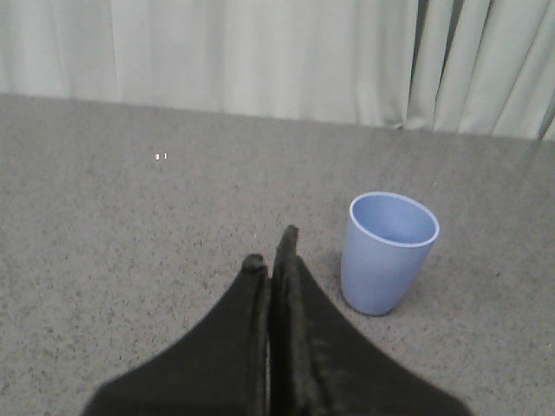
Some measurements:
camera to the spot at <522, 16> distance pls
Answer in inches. Roughly 27.8 inches from the viewpoint.
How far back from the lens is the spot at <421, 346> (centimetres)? Somewhere near 39.7 centimetres.
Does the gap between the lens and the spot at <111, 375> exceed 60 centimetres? No.
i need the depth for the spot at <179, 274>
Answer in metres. 0.440 metres from the camera.
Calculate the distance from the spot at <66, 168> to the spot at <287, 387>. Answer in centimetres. Looks like 58.2 centimetres.
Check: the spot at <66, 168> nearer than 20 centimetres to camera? No.
